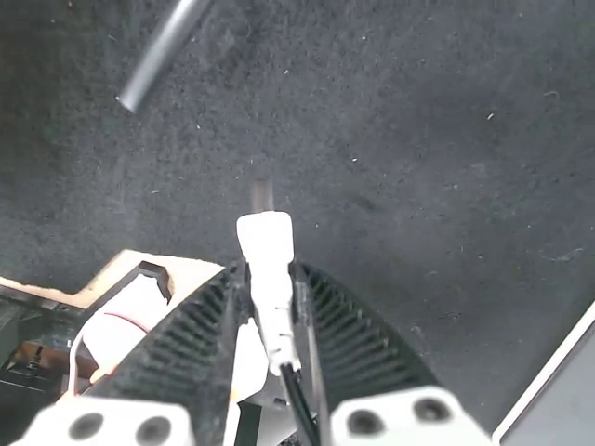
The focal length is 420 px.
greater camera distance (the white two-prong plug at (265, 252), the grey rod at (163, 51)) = grey rod
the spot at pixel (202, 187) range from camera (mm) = 204
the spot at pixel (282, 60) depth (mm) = 170
